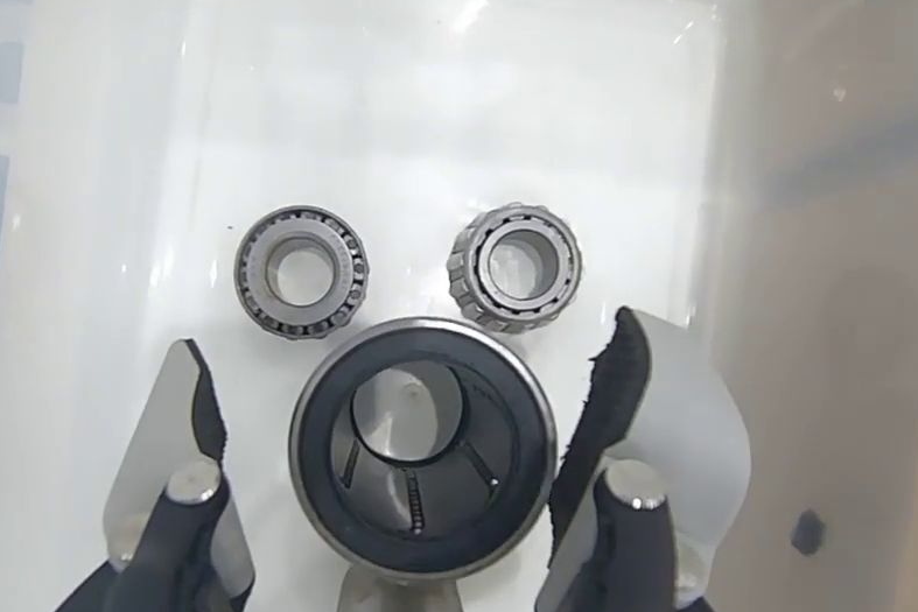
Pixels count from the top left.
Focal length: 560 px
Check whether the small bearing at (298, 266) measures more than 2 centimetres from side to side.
Yep
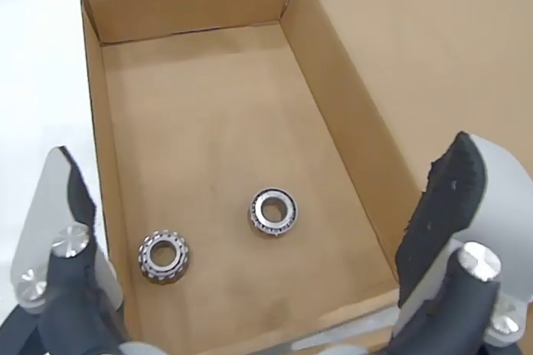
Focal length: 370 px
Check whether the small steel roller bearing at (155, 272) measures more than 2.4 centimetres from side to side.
Yep
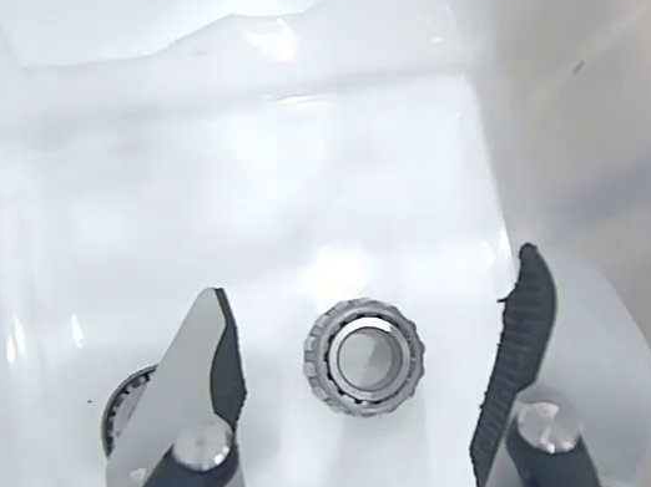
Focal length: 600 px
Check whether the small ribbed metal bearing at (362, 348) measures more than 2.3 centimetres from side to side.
Yep
